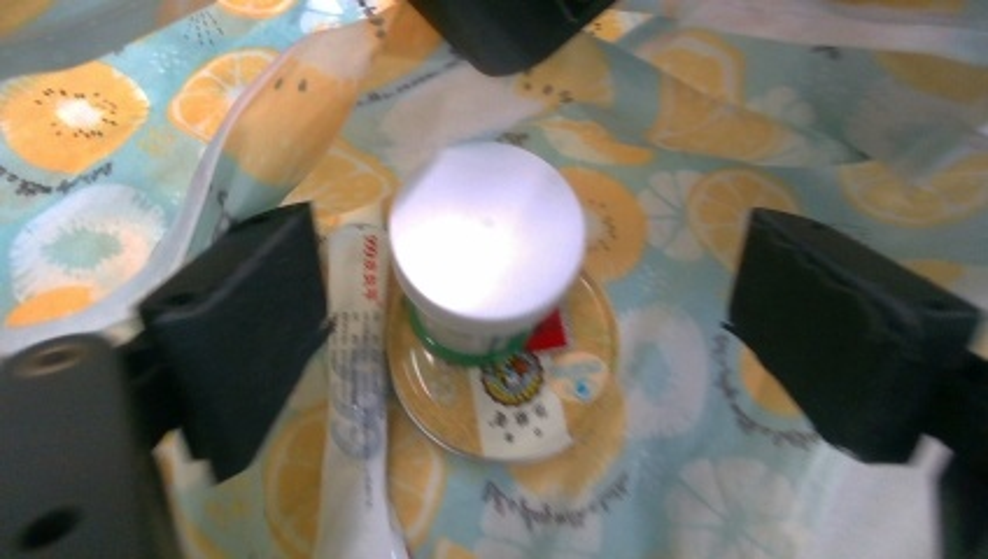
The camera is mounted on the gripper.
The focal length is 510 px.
### Check whether the width of the white lid is under 2 cm. (Y/N)
N

### Okay, the white lid versus the white sachet: which one's closer to the camera? Tell me briefly.
The white lid, it seems.

### How far apart, point to point, are the white sachet located at (355, 350) and the white lid located at (488, 238)? Tell me briefly.
Around 6.5 cm, point to point.

